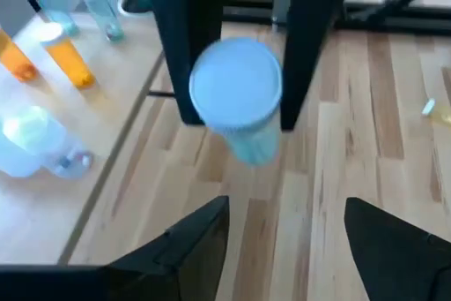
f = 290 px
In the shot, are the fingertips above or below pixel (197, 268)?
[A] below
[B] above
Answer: B
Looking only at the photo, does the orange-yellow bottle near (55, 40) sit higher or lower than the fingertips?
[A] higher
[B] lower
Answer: A
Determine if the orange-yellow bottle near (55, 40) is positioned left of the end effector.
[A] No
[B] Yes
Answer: B
